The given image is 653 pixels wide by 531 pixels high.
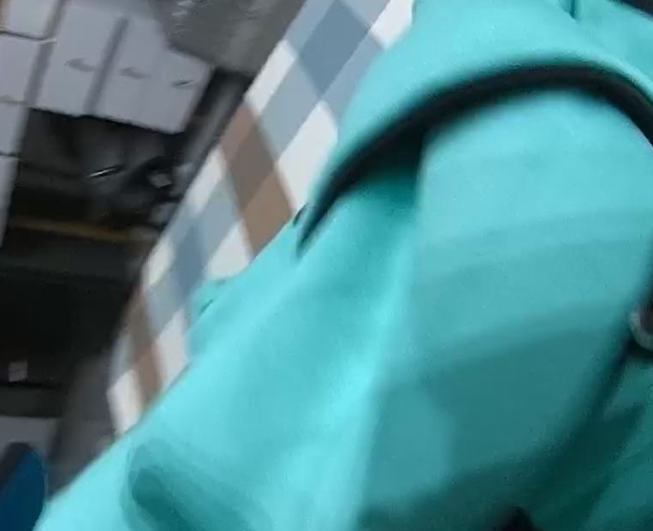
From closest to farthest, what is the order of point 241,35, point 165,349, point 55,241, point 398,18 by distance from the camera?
point 398,18, point 165,349, point 241,35, point 55,241

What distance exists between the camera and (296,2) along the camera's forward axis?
94.2 centimetres

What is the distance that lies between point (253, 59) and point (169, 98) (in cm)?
35.4

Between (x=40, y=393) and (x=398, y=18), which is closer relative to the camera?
(x=398, y=18)

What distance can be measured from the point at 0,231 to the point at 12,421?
1.42 metres

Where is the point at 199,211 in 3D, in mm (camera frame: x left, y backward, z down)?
(113, -465, -49)

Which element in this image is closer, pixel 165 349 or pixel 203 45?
pixel 165 349

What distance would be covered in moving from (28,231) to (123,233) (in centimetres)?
33.6

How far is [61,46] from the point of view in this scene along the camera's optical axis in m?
1.04

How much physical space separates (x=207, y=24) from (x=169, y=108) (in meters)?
0.41

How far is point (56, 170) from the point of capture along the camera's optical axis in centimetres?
172.5

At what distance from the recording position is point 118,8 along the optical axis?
41.25 inches

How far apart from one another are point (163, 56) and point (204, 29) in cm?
28.1

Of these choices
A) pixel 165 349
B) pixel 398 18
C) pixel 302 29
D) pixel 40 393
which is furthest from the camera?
pixel 40 393

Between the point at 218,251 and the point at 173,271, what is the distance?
0.275 feet

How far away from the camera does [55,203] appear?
1.68 meters

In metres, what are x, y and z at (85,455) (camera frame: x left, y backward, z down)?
(1.029, -2.008, 0.823)

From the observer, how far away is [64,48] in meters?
1.05

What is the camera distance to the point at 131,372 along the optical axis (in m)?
0.53

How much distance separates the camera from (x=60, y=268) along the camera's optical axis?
1600mm

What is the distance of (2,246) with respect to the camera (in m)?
1.49

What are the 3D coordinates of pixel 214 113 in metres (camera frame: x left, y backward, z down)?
(0.296, -1.383, -0.419)

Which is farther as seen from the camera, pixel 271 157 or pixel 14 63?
pixel 14 63
